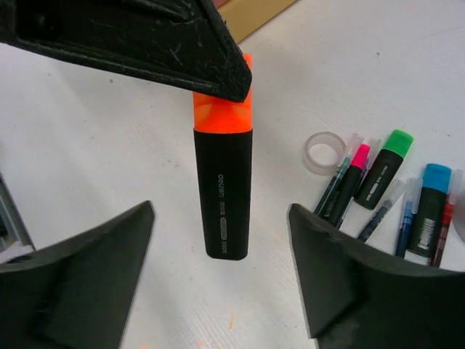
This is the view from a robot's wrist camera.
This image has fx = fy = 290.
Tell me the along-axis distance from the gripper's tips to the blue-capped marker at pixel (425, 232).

2.5 in along the approach axis.

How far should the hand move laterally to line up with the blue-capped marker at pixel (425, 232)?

8.2 in to the right, roughly.

